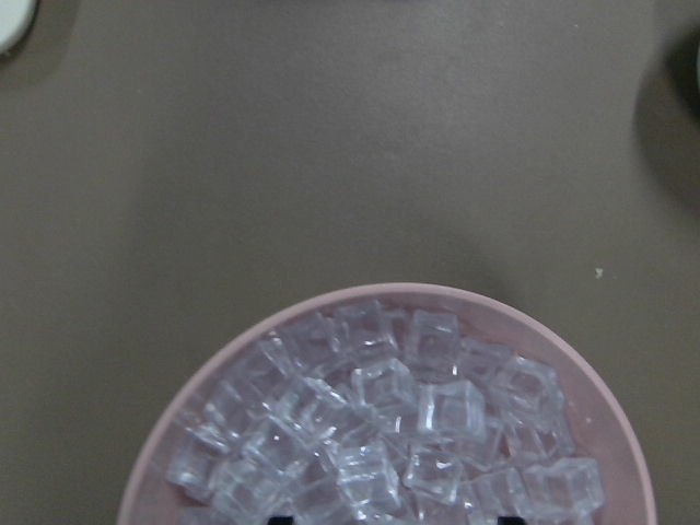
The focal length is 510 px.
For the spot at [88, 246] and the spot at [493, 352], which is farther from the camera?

The spot at [88, 246]

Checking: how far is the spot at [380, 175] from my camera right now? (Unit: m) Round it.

0.29 meters

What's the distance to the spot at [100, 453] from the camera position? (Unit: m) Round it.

0.27 meters

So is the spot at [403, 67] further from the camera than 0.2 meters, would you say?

Yes

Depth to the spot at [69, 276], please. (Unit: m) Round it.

0.27 meters

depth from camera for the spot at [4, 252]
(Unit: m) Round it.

0.27 meters

